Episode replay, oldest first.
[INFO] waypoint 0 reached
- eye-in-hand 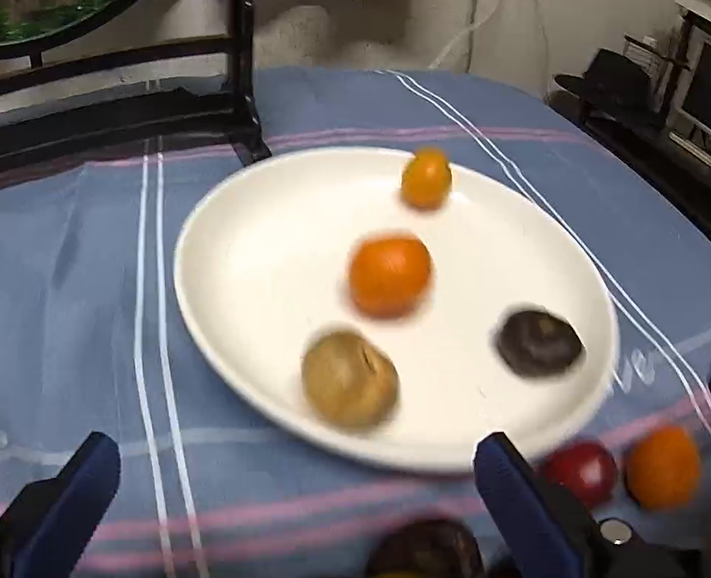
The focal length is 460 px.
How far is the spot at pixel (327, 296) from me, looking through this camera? 26.0cm.
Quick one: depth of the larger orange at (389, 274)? 22.5cm.
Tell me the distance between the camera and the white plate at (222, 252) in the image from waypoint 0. 25.8cm.
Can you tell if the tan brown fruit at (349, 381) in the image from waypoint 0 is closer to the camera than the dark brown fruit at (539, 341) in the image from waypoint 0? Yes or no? Yes.
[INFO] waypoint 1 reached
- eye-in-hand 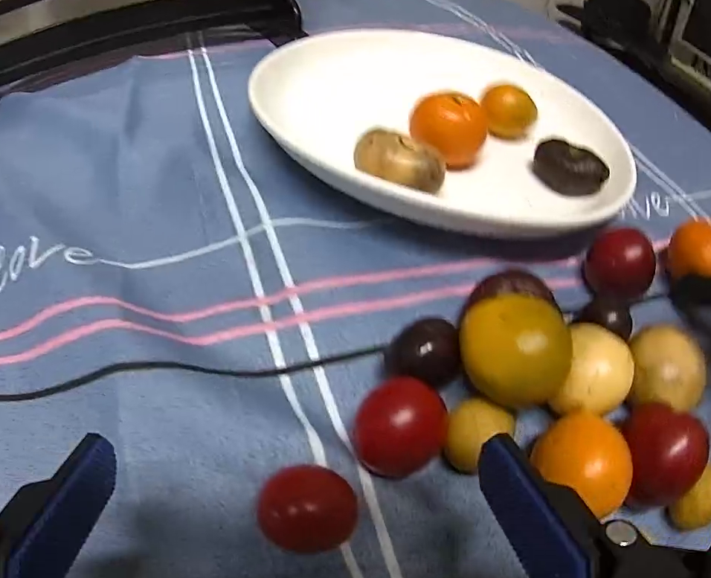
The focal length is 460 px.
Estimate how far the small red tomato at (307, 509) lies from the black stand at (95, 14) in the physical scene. 42.1cm.
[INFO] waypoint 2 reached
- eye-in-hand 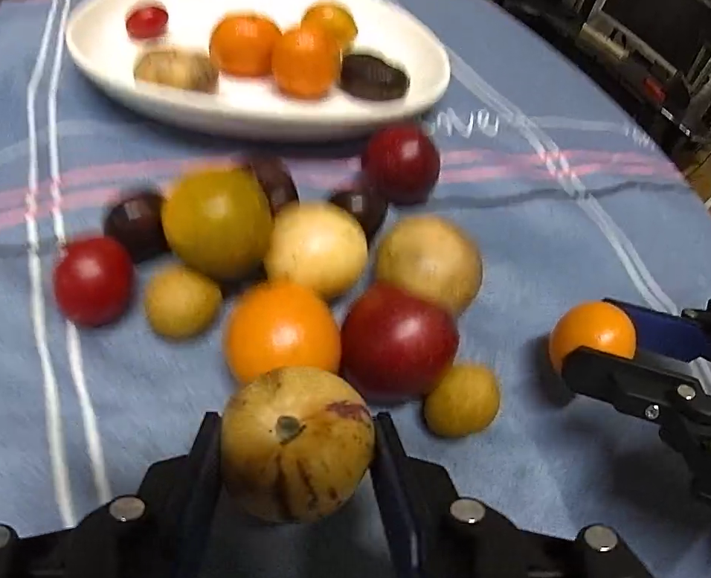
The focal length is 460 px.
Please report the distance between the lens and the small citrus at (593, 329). 15.6cm.
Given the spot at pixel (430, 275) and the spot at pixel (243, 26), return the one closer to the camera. The spot at pixel (430, 275).
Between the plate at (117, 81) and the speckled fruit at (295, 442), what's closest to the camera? The speckled fruit.
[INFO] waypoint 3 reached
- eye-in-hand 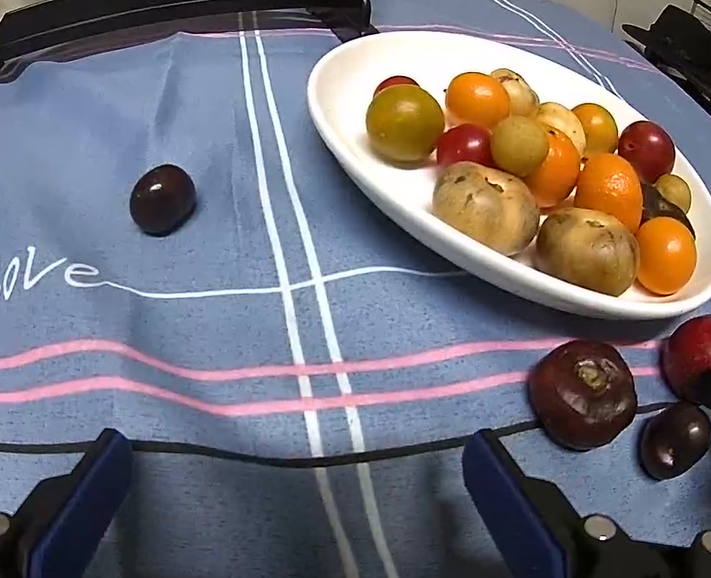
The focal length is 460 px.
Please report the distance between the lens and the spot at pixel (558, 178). 19.8cm.
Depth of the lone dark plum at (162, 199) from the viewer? 17.6cm.
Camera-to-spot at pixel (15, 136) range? 22.2cm.
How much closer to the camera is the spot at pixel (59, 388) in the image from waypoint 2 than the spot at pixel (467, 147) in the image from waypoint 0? 28.6cm.
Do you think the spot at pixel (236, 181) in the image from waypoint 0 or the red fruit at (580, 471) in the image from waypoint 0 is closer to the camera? The red fruit at (580, 471) in the image from waypoint 0.
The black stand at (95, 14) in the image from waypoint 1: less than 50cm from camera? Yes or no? Yes.
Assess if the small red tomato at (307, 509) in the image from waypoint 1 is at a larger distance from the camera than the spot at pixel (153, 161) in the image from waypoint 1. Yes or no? No.
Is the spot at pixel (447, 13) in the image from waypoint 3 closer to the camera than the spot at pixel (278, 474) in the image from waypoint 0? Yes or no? No.
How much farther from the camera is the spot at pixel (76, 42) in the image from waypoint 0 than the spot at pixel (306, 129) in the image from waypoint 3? 49.6cm.
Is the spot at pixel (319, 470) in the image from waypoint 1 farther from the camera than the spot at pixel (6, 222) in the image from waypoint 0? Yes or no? No.
